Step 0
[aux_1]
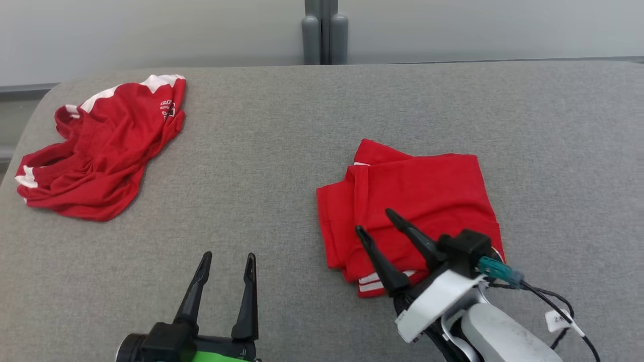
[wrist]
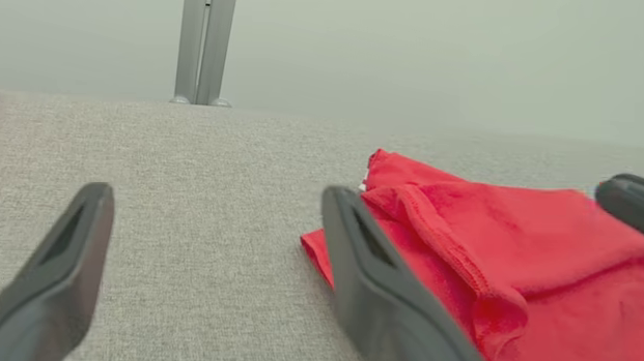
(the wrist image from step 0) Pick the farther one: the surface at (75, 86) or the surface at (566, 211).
the surface at (75, 86)

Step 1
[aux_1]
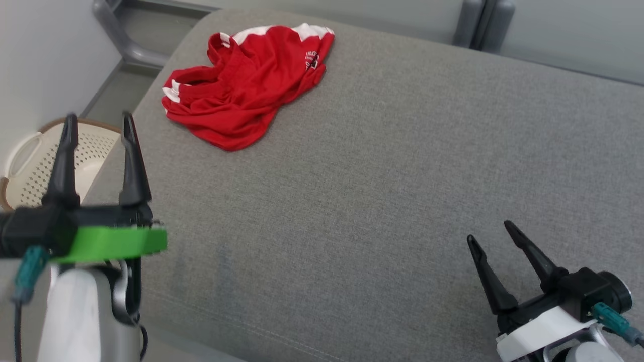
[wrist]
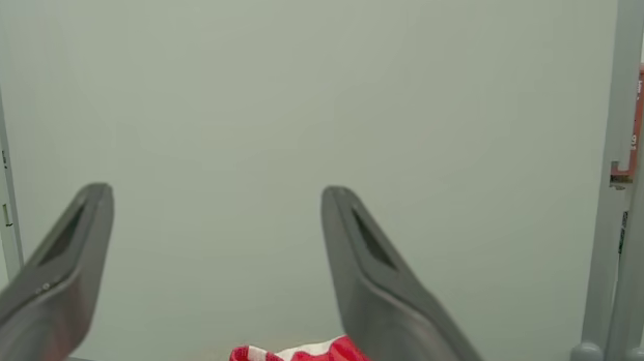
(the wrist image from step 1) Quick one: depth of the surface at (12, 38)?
around 32.8 in

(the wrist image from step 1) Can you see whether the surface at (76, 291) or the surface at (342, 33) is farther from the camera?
the surface at (342, 33)

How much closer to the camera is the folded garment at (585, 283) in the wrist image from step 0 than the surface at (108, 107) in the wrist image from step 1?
21.4 in

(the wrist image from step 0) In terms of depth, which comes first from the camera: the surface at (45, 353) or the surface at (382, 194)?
the surface at (45, 353)

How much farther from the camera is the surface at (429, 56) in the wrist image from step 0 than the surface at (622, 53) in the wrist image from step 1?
6.7 in

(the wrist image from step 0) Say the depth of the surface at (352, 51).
around 33.1 in

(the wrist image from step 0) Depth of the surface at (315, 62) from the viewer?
around 32.7 in

